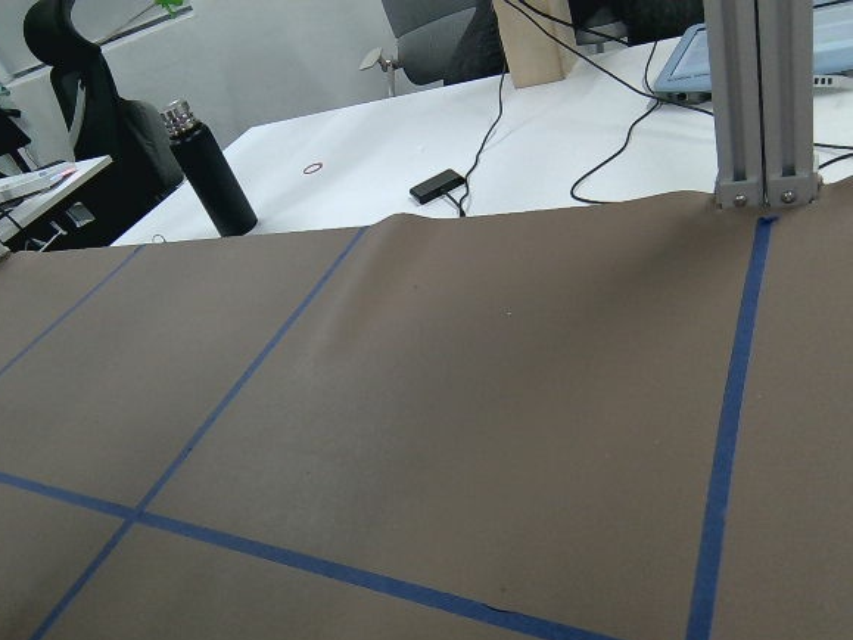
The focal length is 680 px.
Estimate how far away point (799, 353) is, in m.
0.41
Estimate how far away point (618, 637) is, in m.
0.33
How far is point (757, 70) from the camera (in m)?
0.46
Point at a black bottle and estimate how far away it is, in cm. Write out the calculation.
Location: (196, 148)
Edges: (188, 179), (224, 159)
Apparent span = √((224 − 188)² + (179 − 159)²) = 41 px
Actual span ≈ 6.7 cm
Distance from the camera = focal length × actual span / apparent span = 680 × 6.7 / 41 = 111.1 cm
